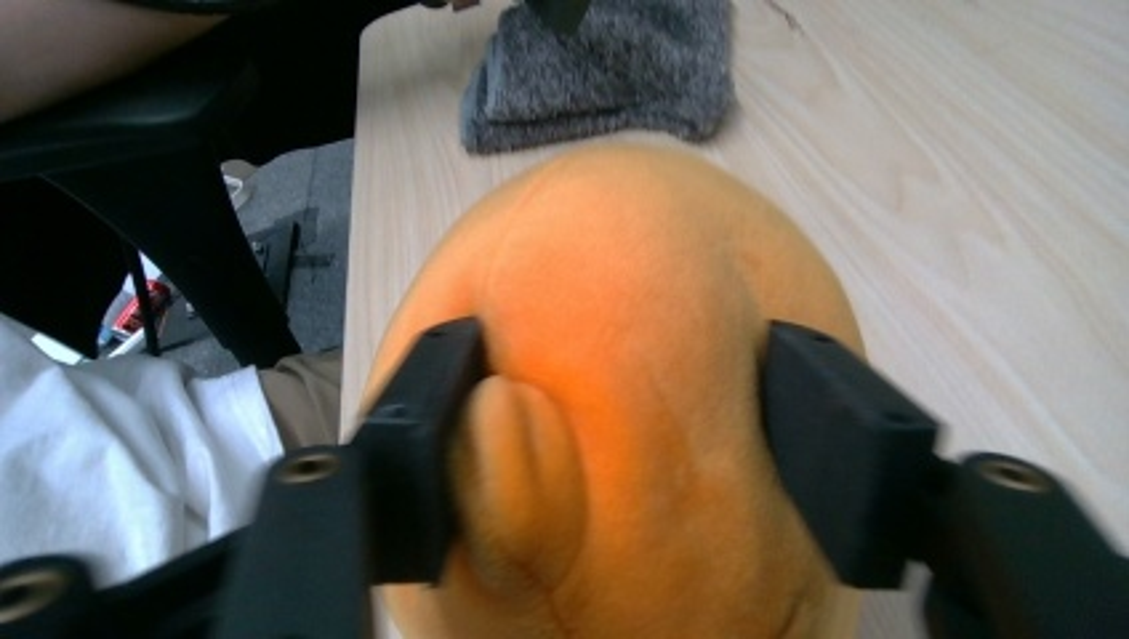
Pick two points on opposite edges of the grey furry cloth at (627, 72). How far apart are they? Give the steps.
Real span ≈ 13.7 cm
Edge pixels: (473, 78), (731, 69)
Span in pixels = √((731 - 473)² + (78 - 69)²) = 258 px
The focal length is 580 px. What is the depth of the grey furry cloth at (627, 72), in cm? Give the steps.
Depth = focal length × real span / span in pixels = 580 × 13.7 / 258 = 30.8 cm
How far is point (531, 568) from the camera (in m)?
0.077
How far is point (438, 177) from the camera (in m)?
0.311
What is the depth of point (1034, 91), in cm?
25.1
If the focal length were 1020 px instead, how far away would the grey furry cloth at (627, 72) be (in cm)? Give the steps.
Depth = focal length × real span / span in pixels = 1020 × 13.7 / 258 = 54.2 cm
